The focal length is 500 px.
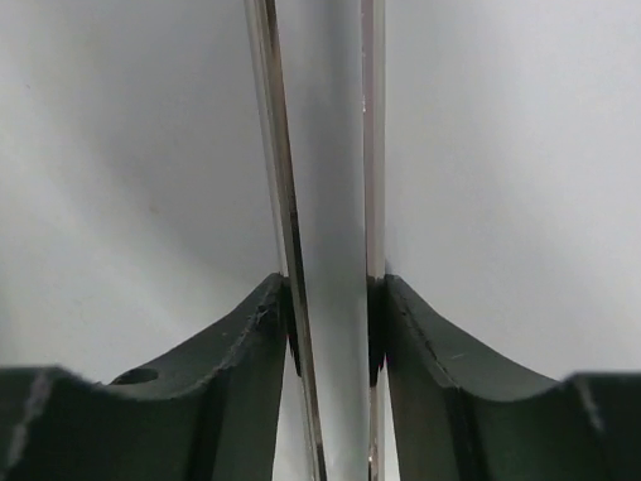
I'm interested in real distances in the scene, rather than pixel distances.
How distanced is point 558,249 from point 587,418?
4.89 inches

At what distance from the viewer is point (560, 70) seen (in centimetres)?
13.1

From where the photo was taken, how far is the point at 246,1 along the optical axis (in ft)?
0.419

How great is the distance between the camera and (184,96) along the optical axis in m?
0.138

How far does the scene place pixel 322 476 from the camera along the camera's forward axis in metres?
0.171

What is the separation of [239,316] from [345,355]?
0.058 m

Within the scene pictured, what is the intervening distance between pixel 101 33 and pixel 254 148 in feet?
0.168

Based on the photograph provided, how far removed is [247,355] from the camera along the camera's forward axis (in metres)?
0.088

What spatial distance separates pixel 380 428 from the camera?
16.4cm

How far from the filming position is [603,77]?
131mm

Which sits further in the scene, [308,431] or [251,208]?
[308,431]

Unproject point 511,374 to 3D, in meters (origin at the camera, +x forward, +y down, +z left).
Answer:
(0.076, 0.021, -0.030)

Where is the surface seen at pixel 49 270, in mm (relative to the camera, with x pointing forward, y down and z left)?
(155, 9, 84)

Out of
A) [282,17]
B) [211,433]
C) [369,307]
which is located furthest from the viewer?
[369,307]

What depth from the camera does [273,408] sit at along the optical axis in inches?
4.48

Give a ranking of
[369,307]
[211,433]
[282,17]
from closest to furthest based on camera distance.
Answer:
[211,433] → [282,17] → [369,307]

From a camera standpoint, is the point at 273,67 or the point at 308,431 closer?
the point at 273,67

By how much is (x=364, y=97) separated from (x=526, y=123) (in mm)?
46

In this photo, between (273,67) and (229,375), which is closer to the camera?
(229,375)

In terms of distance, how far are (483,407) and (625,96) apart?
4.86 inches

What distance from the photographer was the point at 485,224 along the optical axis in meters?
0.144

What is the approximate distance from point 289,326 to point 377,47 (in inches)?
3.17

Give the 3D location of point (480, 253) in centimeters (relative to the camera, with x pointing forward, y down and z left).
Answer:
(14.6, 0.4, -4.8)
